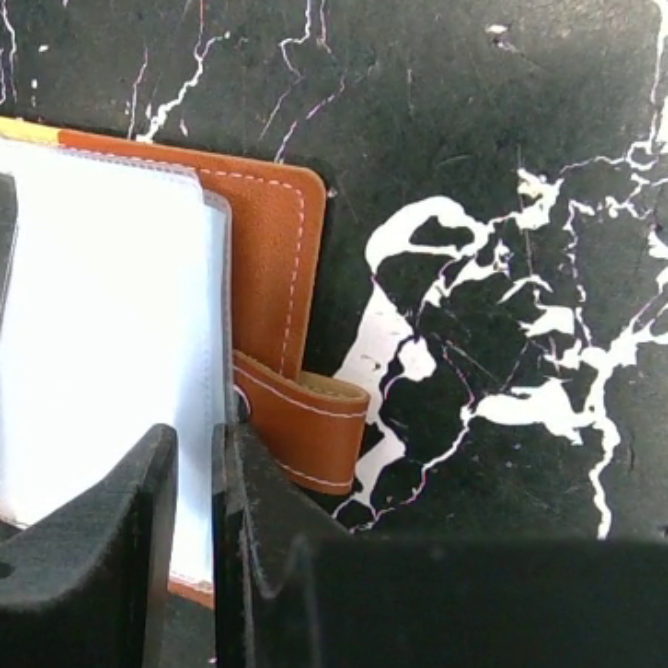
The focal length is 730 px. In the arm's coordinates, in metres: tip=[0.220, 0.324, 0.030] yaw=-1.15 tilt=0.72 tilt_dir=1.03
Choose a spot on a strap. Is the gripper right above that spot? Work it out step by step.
Strap: at (311, 420)
Where the gripper would land: (204, 428)
Error right in the picture ≈ 0.023 m
Error up in the picture ≈ 0.006 m
Picture right, in the arm's axes = (cos(yaw), sin(yaw)) = (cos(-1.15), sin(-1.15)) = (0.408, -0.913)
Picture up, in the arm's axes = (-sin(yaw), cos(yaw)) = (0.913, 0.408)
Move = error right × picture right + error up × picture up = 0.023 × (0.408, -0.913) + 0.006 × (0.913, 0.408) = (0.015, -0.019) m
Goal = tip + move = (0.220, 0.324) + (0.015, -0.019) = (0.235, 0.305) m
Distance to move = √(0.015² + (-0.019)²) = 0.024 m
Lined up (within 0.02 m)? 0.024 ≥ 0.02, so no
